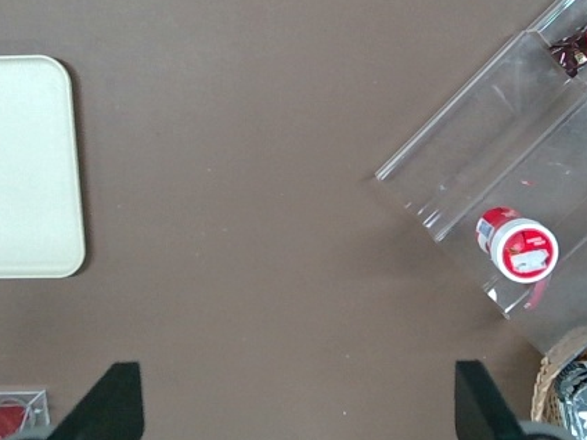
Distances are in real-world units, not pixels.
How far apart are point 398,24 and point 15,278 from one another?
52.8 centimetres

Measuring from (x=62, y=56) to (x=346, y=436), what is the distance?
0.550m

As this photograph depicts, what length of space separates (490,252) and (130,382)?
1.189 feet

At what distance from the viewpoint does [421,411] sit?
0.670 meters

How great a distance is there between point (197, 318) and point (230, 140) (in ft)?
0.712

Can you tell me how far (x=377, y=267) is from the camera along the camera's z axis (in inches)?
24.89

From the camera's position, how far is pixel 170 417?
2.310 ft

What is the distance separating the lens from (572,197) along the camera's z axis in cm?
58.9

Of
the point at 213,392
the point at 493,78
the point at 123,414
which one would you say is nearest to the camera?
the point at 123,414

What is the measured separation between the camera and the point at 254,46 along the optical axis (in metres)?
0.592

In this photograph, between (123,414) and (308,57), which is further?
(308,57)

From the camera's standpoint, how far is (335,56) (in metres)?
0.585

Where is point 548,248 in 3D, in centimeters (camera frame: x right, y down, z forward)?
(19.5, 2.2, 40.9)

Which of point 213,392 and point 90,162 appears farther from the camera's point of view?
point 213,392

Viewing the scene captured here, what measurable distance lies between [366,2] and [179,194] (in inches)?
11.77

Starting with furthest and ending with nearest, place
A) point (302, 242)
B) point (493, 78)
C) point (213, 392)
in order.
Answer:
point (213, 392) → point (302, 242) → point (493, 78)

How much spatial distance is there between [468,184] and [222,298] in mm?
313

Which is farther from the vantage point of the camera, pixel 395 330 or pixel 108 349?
pixel 108 349

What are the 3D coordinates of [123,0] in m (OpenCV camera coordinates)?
(-0.183, -0.238, 0.597)

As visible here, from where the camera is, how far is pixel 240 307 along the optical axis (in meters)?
0.662

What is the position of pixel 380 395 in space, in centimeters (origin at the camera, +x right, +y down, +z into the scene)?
(10.4, 20.8, 66.8)

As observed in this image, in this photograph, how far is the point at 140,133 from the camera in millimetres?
628

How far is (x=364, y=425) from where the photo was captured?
0.679m
